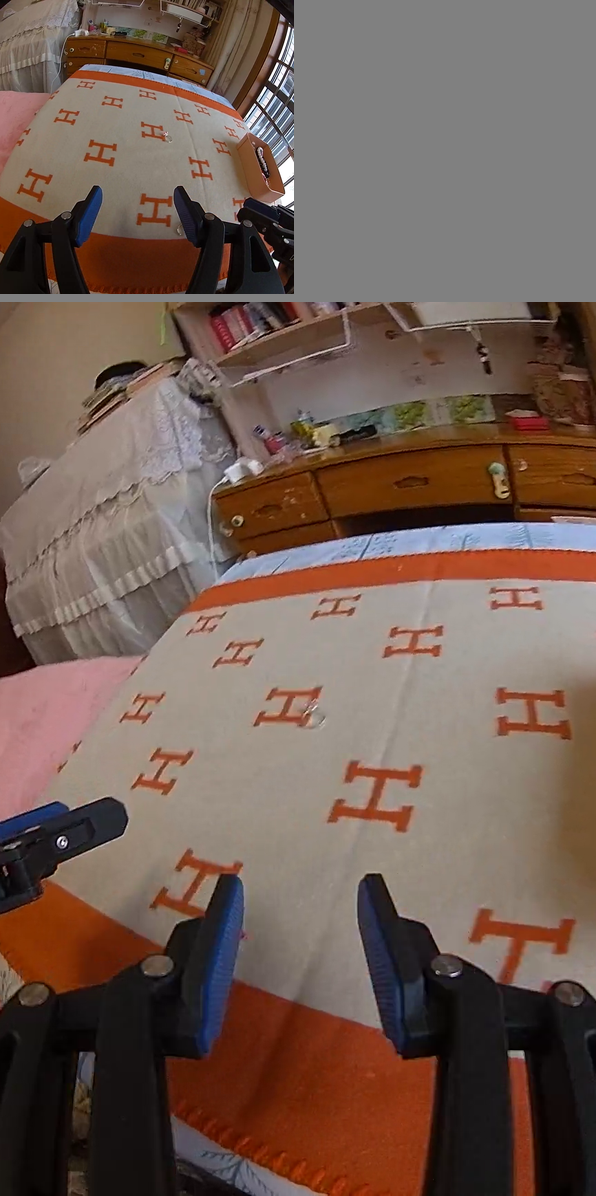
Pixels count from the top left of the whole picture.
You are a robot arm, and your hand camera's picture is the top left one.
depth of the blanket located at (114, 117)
26.8 cm.
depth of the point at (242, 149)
29.7 cm.
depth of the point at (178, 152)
24.9 cm.
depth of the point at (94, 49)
80.8 cm.
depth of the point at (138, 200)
17.3 cm.
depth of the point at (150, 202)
17.6 cm.
